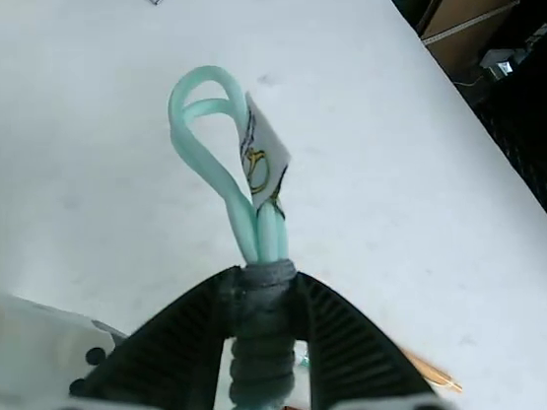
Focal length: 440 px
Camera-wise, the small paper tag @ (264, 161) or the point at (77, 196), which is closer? Should be the small paper tag @ (264, 161).
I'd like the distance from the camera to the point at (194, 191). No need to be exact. The point at (194, 191) sits about 38 cm away.
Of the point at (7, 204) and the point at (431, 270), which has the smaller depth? The nearer one is the point at (7, 204).
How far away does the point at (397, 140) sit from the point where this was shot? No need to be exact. About 45 cm from the camera.
